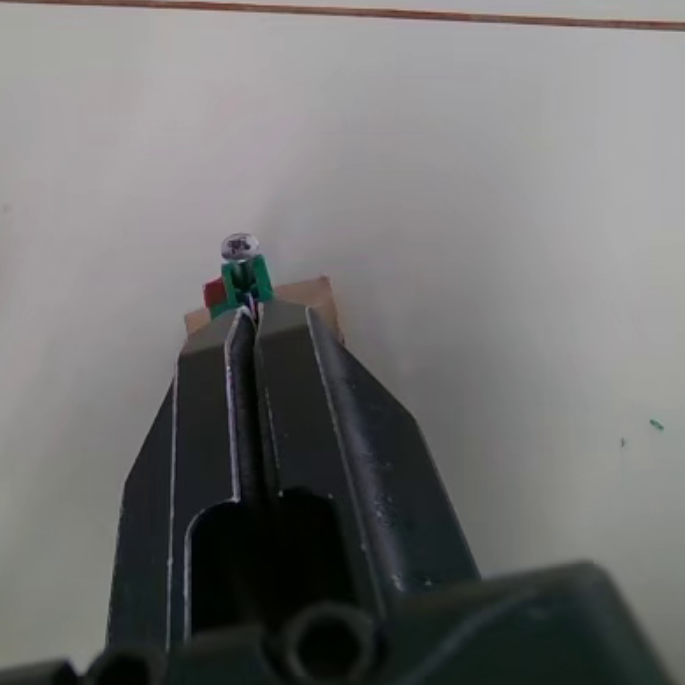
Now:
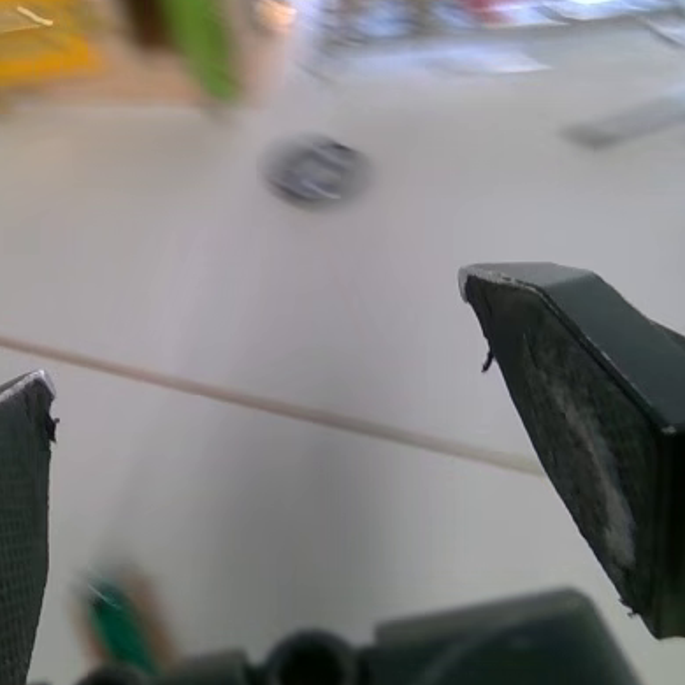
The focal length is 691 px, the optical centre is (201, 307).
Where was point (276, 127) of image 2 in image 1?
out of view
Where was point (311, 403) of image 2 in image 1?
out of view
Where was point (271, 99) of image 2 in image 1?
out of view
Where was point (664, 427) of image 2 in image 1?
on the gripper
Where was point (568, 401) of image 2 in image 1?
on the gripper
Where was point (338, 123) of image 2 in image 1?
out of view
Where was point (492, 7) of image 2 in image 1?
out of view
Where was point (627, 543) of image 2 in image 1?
on the gripper
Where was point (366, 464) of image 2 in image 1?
out of view
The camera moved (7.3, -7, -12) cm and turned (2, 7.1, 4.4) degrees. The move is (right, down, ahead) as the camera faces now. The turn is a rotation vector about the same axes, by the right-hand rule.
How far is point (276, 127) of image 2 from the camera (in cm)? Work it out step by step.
Match in image 1: out of view, so can't triangulate
Depth: about 37.6 cm
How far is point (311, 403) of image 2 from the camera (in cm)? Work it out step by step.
Match in image 1: out of view, so can't triangulate
Depth: about 27.6 cm
